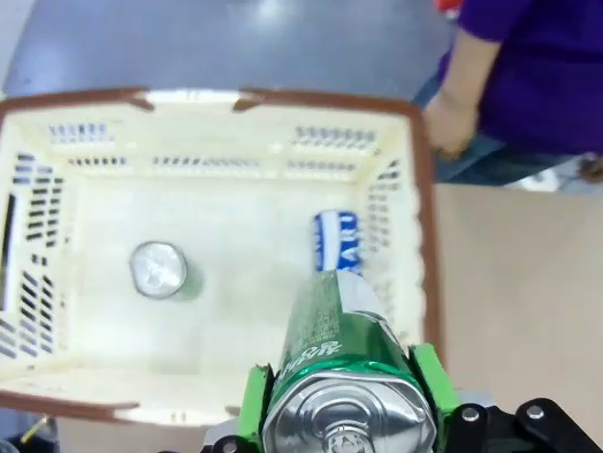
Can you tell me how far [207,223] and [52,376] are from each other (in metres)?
0.249

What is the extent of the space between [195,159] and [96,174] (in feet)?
0.460

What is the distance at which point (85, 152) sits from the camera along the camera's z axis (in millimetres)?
405

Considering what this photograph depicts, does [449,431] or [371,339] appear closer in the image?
[449,431]

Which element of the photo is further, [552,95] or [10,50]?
[10,50]

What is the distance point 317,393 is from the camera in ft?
0.346

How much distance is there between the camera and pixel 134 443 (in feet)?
1.393

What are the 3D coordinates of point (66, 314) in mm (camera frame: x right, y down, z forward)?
(-274, 94, 421)

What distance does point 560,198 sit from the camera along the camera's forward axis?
58.9 centimetres

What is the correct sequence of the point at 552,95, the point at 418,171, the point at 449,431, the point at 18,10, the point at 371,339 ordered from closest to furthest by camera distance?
the point at 449,431 → the point at 371,339 → the point at 418,171 → the point at 552,95 → the point at 18,10

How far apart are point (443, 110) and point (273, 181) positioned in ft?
0.837

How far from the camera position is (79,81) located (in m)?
1.420

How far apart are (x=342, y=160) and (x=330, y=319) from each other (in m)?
0.319

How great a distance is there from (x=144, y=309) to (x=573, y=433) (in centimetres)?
45.7

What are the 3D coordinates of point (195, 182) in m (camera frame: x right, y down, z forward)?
(-0.131, -0.055, 0.497)

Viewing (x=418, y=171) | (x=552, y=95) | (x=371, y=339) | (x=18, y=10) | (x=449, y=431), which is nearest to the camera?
(x=449, y=431)

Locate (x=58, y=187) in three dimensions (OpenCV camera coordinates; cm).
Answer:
(-27.2, -4.8, 40.9)

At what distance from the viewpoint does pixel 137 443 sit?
0.425 m

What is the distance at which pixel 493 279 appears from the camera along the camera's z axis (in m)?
0.528

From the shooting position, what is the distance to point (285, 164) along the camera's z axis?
457 millimetres

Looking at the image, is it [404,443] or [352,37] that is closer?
[404,443]

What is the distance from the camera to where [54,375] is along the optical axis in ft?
1.154

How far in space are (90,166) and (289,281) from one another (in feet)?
0.902
